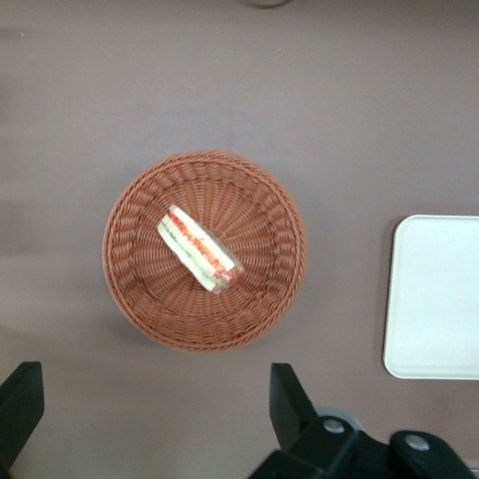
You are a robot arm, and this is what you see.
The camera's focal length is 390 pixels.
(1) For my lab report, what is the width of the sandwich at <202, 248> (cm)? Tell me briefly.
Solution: My estimate is 5.3 centimetres.
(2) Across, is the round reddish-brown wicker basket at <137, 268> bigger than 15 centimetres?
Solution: Yes.
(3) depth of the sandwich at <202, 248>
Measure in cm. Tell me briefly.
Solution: Somewhere near 50.8 centimetres.
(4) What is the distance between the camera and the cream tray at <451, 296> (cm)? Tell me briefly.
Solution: The camera is 61.3 centimetres from the cream tray at <451, 296>.
